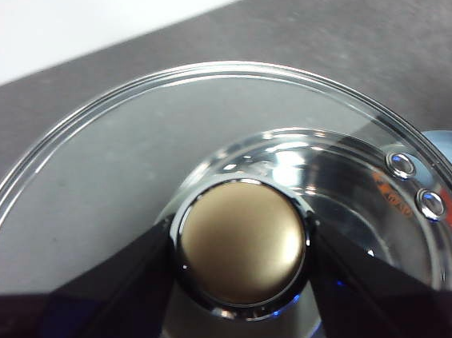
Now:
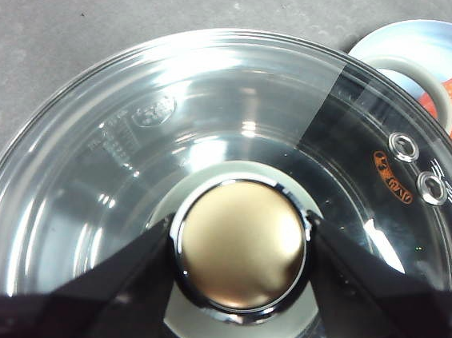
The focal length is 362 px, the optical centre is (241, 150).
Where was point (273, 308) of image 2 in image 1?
moved
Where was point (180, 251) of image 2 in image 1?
moved
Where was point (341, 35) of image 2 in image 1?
hidden
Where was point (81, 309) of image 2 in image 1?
on the gripper
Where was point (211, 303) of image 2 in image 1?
moved
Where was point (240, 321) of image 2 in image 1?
moved
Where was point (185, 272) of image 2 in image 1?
moved
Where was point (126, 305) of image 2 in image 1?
on the gripper
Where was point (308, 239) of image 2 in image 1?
moved
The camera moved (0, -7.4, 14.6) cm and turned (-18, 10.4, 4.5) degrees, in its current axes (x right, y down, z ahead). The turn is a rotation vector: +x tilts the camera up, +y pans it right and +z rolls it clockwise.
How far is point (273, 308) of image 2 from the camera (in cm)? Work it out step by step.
Same point in image 1: it moved, so can't triangulate
Depth ≈ 10.1 cm
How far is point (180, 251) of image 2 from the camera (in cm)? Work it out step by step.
Same point in image 1: it moved, so can't triangulate
Depth ≈ 10.6 cm
